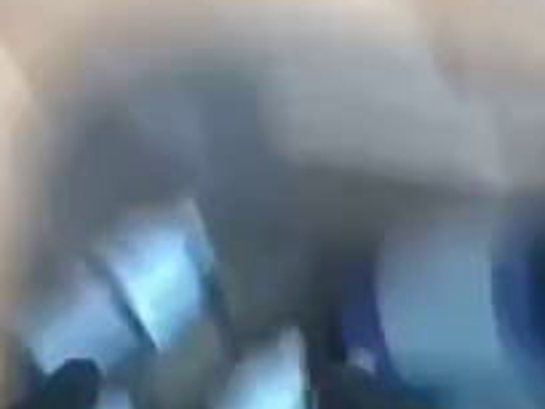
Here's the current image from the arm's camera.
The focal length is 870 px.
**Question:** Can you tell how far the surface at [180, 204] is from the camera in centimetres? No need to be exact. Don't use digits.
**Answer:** Twenty centimetres

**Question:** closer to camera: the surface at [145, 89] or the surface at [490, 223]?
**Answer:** The surface at [490, 223]

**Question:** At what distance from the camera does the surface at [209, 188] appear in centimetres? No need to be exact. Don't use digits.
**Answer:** Twenty centimetres

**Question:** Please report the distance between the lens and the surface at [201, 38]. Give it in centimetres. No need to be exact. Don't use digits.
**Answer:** Twenty-one centimetres

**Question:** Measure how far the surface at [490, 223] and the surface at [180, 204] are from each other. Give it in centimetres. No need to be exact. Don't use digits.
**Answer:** Seven centimetres

